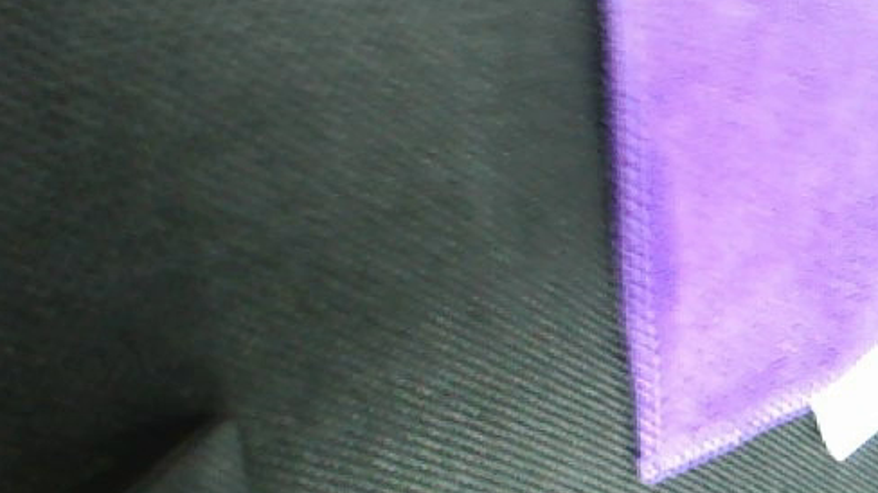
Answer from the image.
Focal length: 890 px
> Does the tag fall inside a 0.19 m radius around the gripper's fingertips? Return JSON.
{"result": true}
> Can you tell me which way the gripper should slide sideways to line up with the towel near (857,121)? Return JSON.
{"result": "right"}
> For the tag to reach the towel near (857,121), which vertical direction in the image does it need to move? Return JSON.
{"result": "up"}
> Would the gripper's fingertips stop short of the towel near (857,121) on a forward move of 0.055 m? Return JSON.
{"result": true}
